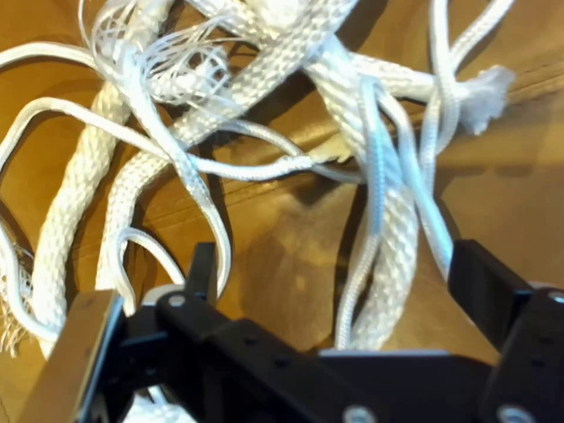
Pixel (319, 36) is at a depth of 17 centimetres.
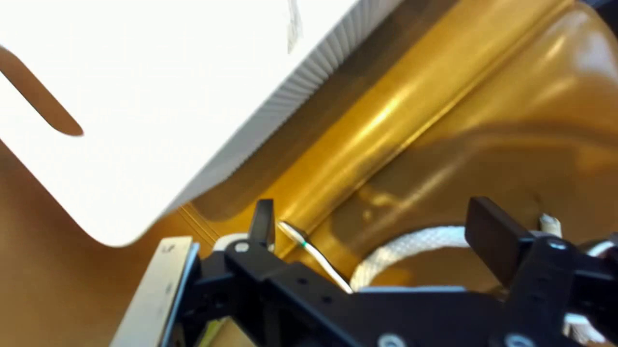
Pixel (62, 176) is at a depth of 22 centimetres.
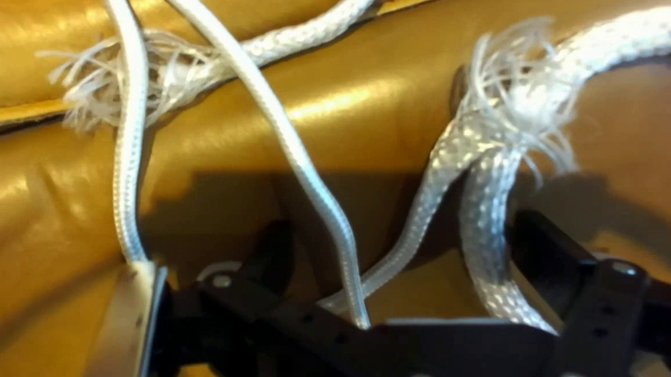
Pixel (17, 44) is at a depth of 12 centimetres.
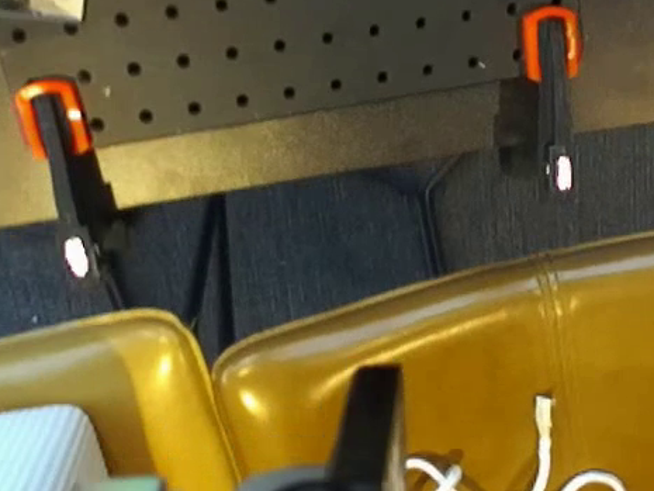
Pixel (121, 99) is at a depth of 56 centimetres.
